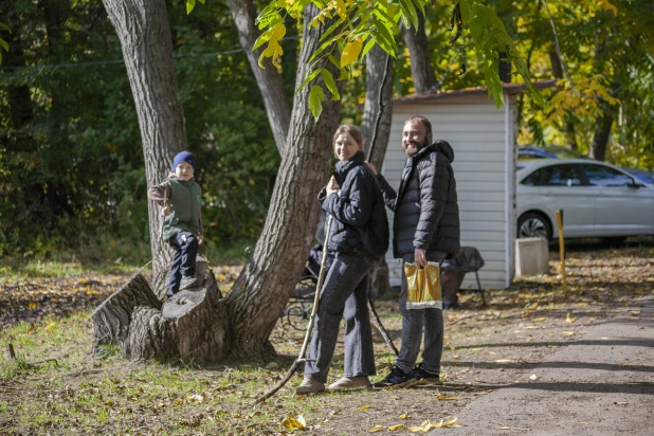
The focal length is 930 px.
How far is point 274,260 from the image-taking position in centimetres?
798

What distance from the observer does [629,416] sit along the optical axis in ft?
18.7

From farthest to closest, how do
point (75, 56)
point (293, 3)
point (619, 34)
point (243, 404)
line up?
point (75, 56) → point (619, 34) → point (243, 404) → point (293, 3)

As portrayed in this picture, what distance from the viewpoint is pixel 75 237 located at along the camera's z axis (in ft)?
60.4

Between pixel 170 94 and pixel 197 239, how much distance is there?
1.39 m

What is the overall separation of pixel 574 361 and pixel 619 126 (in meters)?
21.8

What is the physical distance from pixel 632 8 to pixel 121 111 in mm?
9829

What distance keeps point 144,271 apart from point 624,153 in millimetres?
17486

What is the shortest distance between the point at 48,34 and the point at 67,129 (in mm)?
1991

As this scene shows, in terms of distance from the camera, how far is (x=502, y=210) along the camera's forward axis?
13.2m

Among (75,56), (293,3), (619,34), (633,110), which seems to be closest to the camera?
(293,3)

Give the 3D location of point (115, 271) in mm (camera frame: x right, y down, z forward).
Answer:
(-3517, 890, 15414)

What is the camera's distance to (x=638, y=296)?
1180 cm

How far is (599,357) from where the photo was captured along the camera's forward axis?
7.63 metres

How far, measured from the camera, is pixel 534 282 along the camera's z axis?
45.5ft

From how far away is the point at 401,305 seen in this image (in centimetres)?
698

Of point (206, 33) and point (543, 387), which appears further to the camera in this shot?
point (206, 33)

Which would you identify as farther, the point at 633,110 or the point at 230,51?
the point at 633,110

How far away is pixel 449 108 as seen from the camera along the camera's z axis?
13.1 metres

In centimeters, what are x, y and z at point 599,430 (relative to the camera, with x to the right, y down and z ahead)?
(160, 124, 542)

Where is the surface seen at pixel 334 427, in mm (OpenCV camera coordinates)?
(50, 1317, 5828)

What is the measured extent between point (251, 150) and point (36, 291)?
672 centimetres
